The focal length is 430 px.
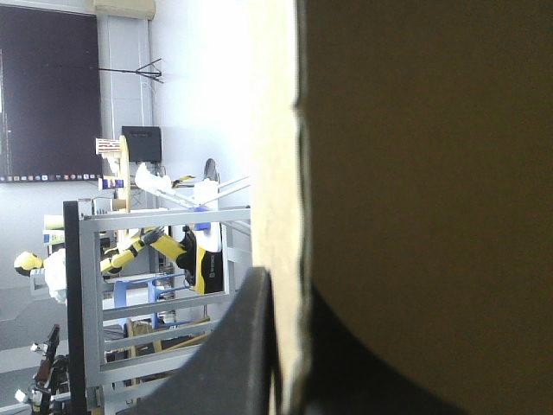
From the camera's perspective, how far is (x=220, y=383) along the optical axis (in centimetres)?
6.6

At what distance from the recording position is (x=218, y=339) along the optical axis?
3.21 inches

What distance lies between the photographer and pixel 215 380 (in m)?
0.067

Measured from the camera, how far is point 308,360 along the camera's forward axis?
0.242 feet

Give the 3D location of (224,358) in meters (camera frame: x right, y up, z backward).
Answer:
(-0.008, -0.030, -0.074)

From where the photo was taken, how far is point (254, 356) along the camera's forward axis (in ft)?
0.246

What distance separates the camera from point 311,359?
7.4cm

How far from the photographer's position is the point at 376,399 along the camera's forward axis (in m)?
0.060

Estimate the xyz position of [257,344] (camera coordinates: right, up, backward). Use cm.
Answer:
(-0.3, -2.9, -7.9)

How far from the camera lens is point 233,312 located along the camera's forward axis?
91 mm

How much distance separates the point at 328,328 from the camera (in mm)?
83
